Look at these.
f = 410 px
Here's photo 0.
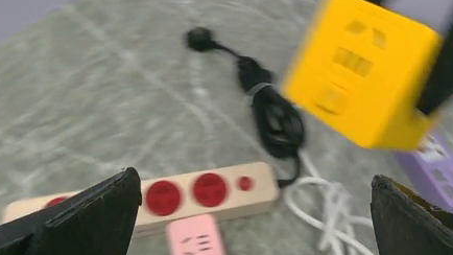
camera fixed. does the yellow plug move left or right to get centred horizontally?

left

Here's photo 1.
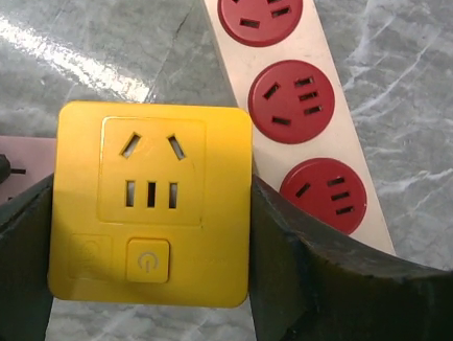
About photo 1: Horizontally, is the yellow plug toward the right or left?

left

